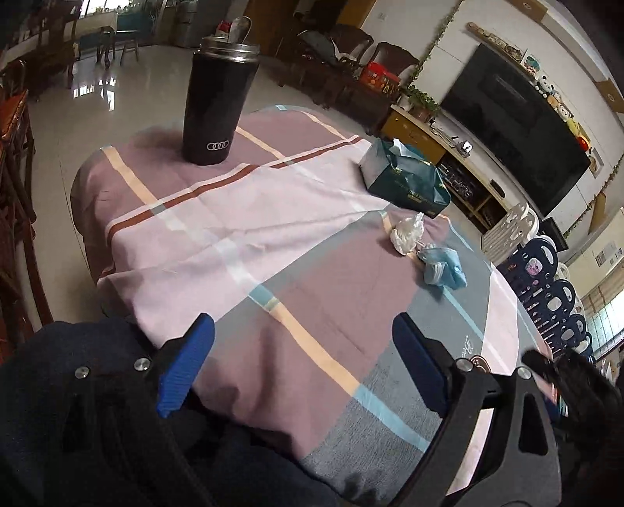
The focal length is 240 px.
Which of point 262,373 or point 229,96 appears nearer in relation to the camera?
point 262,373

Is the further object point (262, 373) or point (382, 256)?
point (382, 256)

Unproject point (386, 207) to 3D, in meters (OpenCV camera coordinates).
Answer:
(0.125, -0.064, 0.335)

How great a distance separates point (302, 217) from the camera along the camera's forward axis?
26.9cm

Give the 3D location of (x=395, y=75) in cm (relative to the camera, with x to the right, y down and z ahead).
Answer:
(97.0, -181.9, 185.7)

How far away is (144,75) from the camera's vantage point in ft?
5.444

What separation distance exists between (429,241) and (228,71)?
36.9cm

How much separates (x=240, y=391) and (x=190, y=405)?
0.132 feet

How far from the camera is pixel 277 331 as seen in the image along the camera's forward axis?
0.182 metres

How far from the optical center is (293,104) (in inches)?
76.23

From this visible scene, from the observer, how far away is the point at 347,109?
2.372m

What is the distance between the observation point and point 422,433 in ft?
0.530

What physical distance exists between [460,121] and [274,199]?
2.576m

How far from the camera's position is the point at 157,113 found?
129.7 centimetres

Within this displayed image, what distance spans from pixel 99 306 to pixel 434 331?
373mm

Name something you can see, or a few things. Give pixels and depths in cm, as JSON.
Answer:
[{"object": "striped tablecloth", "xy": [241, 241], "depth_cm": 19.4}, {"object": "dark green tissue pack", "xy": [405, 180], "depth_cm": 34.5}, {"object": "crumpled blue face mask", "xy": [442, 268], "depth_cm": 27.2}, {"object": "crumpled white tissue", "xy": [407, 233], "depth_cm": 30.0}, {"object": "tall black tumbler", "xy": [218, 99], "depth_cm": 20.5}]

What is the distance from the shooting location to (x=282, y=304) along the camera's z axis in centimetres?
20.0
